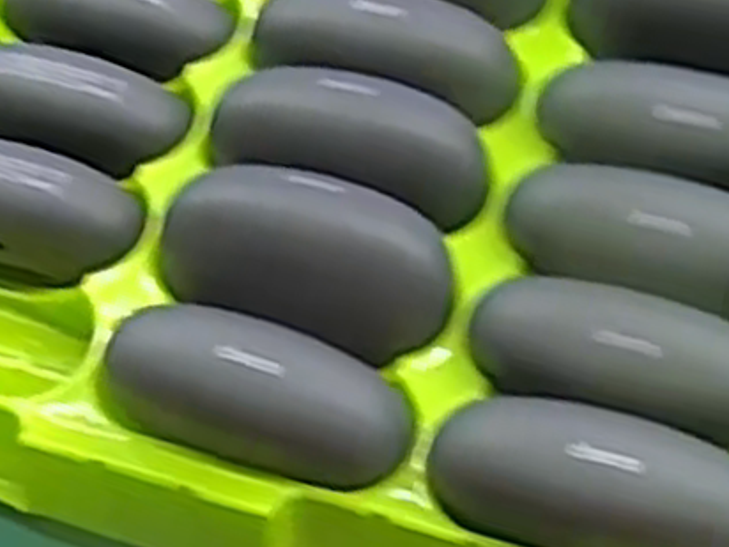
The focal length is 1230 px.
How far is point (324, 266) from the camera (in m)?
0.263
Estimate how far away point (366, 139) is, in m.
0.275
